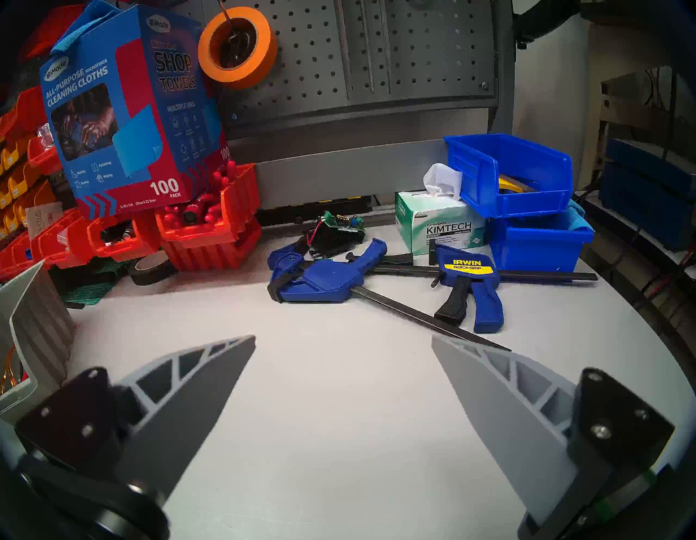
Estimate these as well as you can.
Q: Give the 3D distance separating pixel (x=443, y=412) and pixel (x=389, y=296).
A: The straight-line distance between pixel (x=443, y=412) and pixel (x=389, y=296) is 160 millimeters.
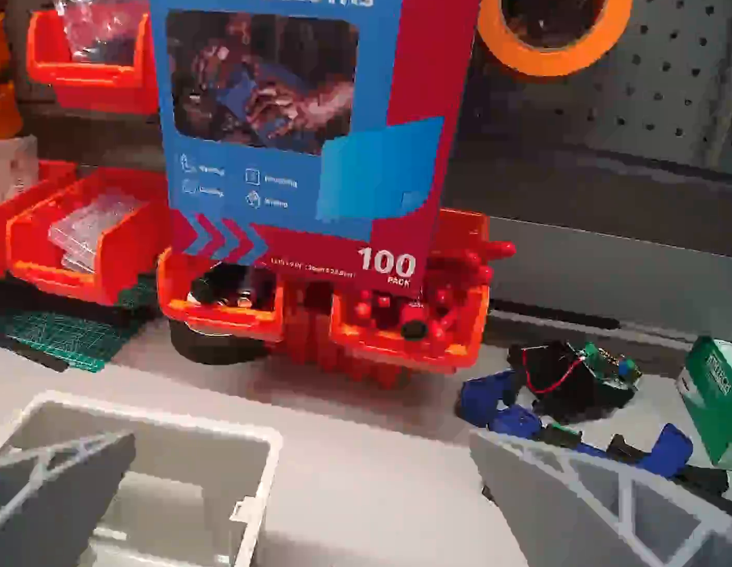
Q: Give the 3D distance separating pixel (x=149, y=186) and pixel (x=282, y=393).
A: The straight-line distance between pixel (x=149, y=186) and pixel (x=282, y=393) is 257 millimeters.
